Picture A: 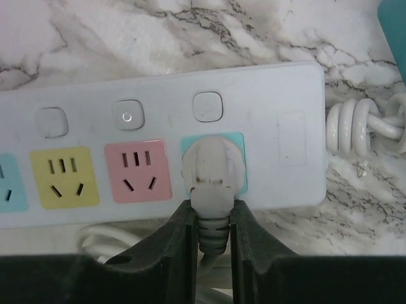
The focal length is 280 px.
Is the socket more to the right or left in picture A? left
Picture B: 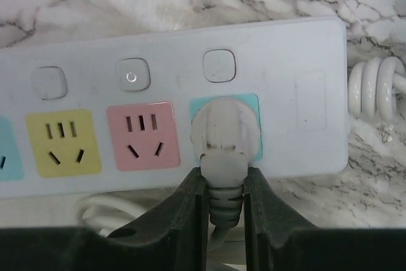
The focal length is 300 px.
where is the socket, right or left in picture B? left
